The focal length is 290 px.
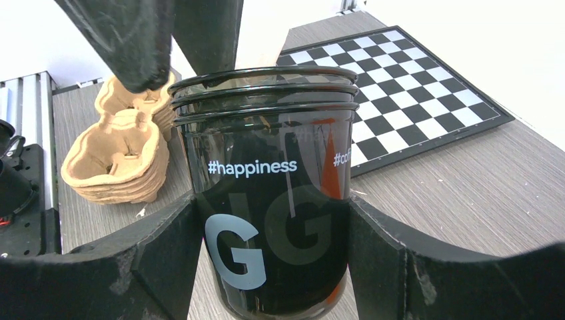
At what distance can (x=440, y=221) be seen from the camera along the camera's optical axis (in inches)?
14.66

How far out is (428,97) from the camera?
487 mm

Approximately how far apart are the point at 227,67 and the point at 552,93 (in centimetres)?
56.4

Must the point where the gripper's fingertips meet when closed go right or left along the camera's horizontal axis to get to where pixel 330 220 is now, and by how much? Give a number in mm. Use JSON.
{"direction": "right", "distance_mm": 23}

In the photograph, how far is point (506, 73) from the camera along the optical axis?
0.49m

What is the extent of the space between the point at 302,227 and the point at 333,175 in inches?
0.90

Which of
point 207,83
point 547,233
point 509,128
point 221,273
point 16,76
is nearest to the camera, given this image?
point 207,83

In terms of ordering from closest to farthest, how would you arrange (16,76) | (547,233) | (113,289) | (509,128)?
(113,289) < (547,233) < (509,128) < (16,76)

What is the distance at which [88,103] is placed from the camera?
51.4 centimetres

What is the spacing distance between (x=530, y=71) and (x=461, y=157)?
193 mm

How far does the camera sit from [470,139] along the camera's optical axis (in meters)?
0.46

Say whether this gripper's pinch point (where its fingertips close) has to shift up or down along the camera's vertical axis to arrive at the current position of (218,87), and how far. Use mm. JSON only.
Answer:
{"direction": "up", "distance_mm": 44}

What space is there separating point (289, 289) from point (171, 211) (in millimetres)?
55

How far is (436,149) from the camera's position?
44.4 centimetres

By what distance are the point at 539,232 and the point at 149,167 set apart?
48.7 cm

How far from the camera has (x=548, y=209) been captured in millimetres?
381

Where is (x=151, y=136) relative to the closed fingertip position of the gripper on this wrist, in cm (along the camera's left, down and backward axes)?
(15.5, -5.2, -20.7)

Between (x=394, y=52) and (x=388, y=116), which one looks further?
(x=394, y=52)

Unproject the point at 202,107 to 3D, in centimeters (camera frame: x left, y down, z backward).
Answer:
(2.6, -1.9, -9.9)

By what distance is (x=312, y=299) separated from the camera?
4.52 inches

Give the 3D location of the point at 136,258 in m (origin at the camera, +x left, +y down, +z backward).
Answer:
(0.038, 0.025, -0.076)

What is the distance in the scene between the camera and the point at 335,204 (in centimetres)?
11.3

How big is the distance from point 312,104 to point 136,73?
0.178 ft

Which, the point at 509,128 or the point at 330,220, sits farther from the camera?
the point at 509,128

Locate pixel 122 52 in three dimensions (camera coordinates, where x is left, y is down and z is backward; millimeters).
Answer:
(42, -30, -78)

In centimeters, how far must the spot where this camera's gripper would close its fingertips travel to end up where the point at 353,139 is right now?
30.9

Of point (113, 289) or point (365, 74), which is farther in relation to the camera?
point (365, 74)
